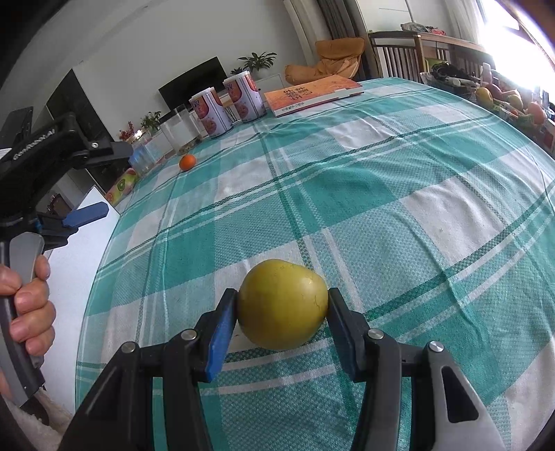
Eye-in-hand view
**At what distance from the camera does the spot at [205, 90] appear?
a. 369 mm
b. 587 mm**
a

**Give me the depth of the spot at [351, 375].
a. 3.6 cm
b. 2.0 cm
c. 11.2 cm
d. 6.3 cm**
d

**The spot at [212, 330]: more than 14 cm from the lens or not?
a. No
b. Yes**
a

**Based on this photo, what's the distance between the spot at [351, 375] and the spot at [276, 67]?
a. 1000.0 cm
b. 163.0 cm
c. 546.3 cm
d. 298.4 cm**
d

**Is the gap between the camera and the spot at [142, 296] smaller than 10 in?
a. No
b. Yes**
b

